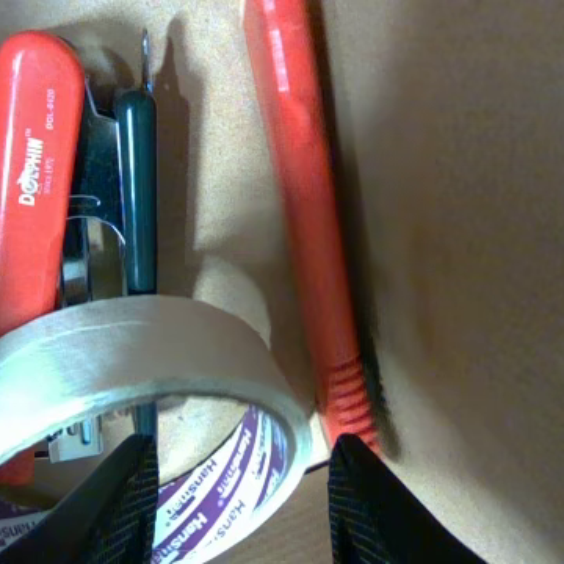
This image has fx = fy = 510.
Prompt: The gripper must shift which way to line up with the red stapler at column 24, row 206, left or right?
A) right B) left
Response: B)

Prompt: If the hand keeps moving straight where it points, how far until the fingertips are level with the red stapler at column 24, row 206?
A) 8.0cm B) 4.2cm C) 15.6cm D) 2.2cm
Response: D)

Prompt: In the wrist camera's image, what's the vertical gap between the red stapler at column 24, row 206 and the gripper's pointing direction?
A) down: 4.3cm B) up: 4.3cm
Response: B)

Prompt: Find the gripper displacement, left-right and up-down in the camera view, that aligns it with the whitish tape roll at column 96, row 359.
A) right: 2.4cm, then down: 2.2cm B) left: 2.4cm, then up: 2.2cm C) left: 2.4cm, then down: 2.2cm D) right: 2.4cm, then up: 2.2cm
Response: B)

